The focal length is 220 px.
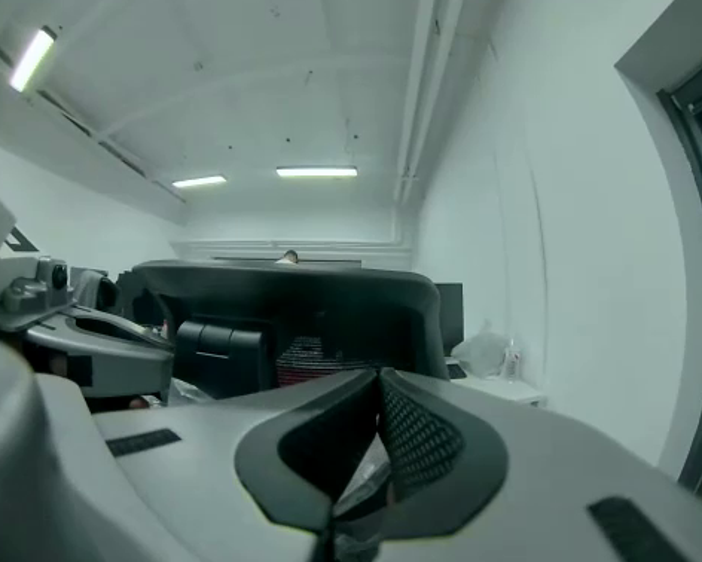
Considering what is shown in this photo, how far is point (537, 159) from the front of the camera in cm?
68.1

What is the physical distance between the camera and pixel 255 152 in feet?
11.118

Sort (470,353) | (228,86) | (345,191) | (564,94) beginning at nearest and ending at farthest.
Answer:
1. (564,94)
2. (470,353)
3. (228,86)
4. (345,191)

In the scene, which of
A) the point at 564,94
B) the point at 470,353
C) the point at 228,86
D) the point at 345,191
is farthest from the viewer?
the point at 345,191

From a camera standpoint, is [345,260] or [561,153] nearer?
[561,153]

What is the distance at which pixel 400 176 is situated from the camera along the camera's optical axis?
2.936 metres

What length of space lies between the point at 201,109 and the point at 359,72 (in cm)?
217.0

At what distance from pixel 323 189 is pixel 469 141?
320.2 cm

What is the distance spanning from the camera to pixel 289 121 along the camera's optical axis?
2666 mm

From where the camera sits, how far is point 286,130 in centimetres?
286.0

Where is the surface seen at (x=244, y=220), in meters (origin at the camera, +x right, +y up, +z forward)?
(-2.255, 1.225, 4.470)

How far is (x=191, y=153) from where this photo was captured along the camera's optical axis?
3.318m

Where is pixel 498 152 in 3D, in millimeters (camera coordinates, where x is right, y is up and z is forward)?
(852, 757, 1009)

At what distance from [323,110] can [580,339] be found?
3307mm

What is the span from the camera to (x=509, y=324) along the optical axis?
0.996 metres

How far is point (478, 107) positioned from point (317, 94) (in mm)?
1916

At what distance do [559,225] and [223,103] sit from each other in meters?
3.624

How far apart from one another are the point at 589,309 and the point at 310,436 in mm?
862

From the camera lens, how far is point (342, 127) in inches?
108.15

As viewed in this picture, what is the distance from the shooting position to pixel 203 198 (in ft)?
14.975

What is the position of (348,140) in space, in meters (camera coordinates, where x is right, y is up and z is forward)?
(-0.086, 2.132, 3.047)

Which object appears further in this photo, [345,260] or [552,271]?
[345,260]

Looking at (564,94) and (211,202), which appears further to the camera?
(211,202)
